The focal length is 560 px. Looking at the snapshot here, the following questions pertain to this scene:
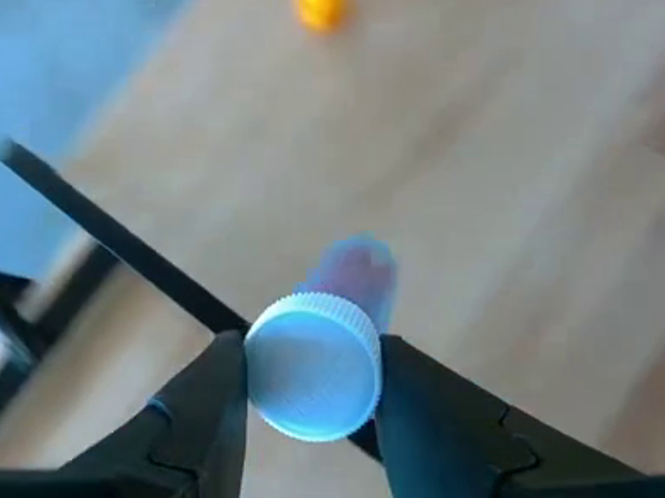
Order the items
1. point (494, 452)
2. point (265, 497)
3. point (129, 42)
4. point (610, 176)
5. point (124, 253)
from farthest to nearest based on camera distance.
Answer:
point (129, 42) → point (265, 497) → point (610, 176) → point (124, 253) → point (494, 452)

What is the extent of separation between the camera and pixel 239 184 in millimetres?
252

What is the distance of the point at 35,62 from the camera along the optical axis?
1.326 metres

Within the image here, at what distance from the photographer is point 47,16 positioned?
1.351m

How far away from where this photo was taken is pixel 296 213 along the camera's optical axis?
24.8 centimetres

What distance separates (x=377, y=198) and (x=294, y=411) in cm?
15.7

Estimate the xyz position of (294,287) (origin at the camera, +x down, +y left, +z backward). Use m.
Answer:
(0.017, 0.017, -0.240)

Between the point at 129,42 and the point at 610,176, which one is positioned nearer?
the point at 610,176

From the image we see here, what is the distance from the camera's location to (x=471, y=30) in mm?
261

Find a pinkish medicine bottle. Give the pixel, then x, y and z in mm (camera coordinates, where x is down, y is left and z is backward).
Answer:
(354,273), at (7, -5, -147)

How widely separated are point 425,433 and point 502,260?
0.555 feet

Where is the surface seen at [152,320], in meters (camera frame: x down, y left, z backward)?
(0.051, 0.129, -0.385)

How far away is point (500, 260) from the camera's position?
239 mm

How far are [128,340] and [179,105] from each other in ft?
0.641

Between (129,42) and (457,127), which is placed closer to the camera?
(457,127)

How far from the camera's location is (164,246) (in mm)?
248

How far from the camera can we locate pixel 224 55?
0.266 metres
